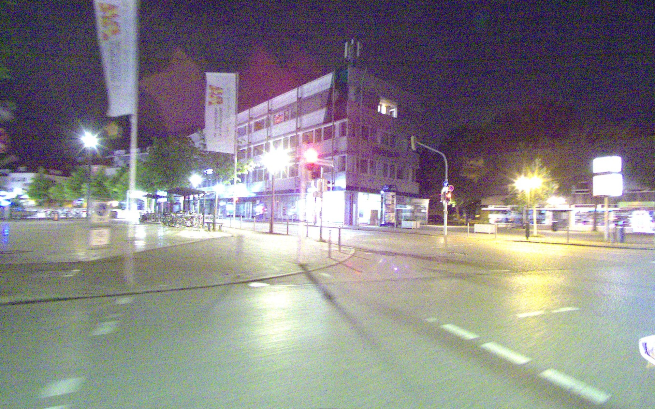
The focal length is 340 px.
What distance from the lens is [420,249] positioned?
45.5 ft

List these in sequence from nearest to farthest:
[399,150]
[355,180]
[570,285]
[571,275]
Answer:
1. [570,285]
2. [571,275]
3. [355,180]
4. [399,150]

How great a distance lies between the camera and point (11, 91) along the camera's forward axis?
19.2ft

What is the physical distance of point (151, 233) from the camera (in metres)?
15.6

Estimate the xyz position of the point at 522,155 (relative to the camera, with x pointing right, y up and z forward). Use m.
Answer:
(21.13, 5.42, 36.88)

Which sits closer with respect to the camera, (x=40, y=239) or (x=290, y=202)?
(x=40, y=239)

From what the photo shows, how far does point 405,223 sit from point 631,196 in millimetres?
26774

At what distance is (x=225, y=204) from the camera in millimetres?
57465

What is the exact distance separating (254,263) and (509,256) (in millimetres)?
9329

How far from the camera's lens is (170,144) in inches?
1150

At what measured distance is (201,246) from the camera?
464 inches

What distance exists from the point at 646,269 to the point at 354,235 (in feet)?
43.6

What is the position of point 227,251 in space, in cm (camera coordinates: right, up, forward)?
(-343, -141, 1122)

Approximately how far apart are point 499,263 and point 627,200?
38821 mm

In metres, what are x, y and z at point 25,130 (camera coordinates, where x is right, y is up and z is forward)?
(-5.46, 1.33, 6.03)

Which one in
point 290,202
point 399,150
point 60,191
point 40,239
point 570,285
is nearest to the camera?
point 570,285

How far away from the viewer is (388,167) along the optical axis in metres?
39.6

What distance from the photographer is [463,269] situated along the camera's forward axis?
9197mm

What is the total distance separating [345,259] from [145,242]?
7.58 metres

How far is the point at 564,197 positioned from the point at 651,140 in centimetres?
969

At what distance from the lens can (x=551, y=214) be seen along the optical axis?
4431 cm

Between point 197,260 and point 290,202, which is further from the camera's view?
point 290,202

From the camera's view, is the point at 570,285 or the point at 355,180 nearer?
the point at 570,285
